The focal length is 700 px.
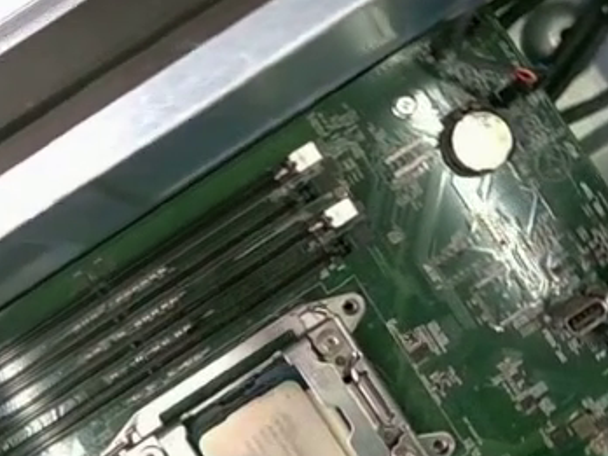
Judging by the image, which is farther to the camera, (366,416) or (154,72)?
(366,416)

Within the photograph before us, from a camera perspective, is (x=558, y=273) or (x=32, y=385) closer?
(x=32, y=385)

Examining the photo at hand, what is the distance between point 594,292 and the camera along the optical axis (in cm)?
23.7

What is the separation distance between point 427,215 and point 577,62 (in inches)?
3.13

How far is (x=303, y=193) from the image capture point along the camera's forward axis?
222 mm

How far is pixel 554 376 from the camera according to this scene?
0.792 feet

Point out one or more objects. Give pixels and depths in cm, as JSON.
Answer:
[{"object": "cpu", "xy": [271, 446], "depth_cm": 22.2}]

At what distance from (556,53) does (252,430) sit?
0.554 ft

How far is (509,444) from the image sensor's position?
0.784 feet

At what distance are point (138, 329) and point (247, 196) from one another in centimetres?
5.6

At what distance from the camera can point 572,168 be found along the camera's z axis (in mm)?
244

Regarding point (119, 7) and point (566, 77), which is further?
point (566, 77)

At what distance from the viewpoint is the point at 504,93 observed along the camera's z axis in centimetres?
23.9

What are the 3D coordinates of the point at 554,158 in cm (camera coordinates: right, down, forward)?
(8.4, -2.4, 24.4)

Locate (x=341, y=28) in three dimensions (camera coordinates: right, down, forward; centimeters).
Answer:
(0.5, -2.5, 8.9)

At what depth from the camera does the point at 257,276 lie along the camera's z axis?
9.00 inches

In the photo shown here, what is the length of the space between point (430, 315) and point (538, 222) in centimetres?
4.9

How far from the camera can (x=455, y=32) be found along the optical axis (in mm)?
239
